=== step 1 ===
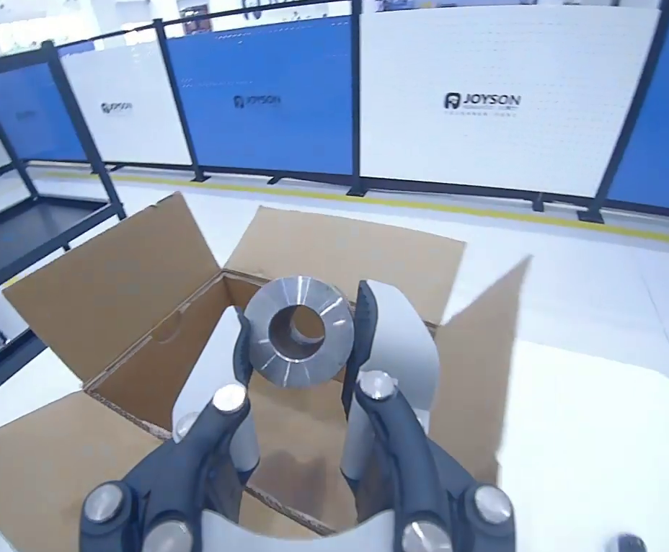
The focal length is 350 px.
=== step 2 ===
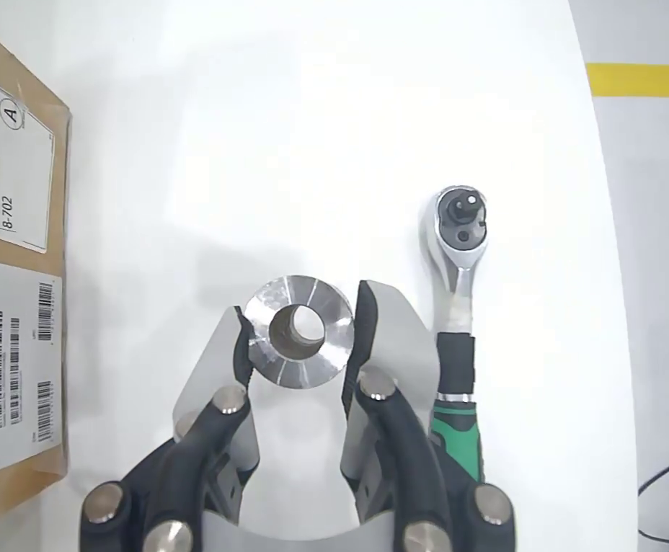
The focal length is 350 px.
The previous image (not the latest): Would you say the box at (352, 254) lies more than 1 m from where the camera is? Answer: no
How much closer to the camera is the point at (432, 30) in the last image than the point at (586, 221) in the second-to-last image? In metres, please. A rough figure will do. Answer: 1.8 m
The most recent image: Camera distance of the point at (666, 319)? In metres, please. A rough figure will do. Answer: 0.8 m
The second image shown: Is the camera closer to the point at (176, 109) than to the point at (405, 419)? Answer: no
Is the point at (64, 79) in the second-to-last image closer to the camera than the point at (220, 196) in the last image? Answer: no
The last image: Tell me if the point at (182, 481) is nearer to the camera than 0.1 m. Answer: yes
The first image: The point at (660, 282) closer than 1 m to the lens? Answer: no
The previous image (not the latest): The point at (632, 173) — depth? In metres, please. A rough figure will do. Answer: 1.9 m
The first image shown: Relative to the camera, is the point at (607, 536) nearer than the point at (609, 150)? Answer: yes
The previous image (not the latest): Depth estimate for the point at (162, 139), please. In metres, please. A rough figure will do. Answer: 2.9 m
